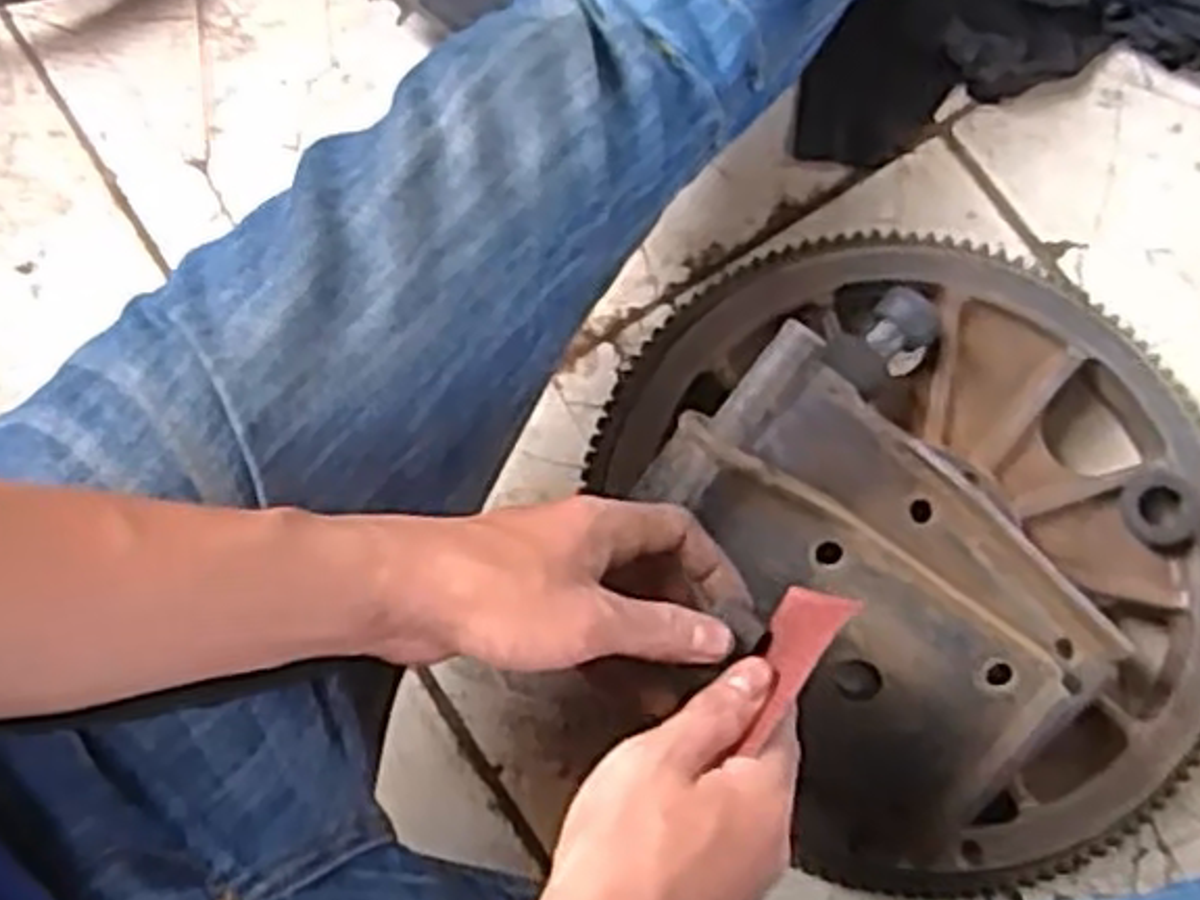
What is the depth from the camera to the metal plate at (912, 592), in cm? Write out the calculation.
Edge pixels: (675, 428), (1020, 773)
Real size across the view ~ 21.6 cm
Size in the image = sqrt((1020 - 675)**2 + (773 - 428)**2) = 488 px
Focal length ~ 1340 px
Depth = focal length * real size / size in the image = 1340 * 21.6 / 488 = 59.3 cm
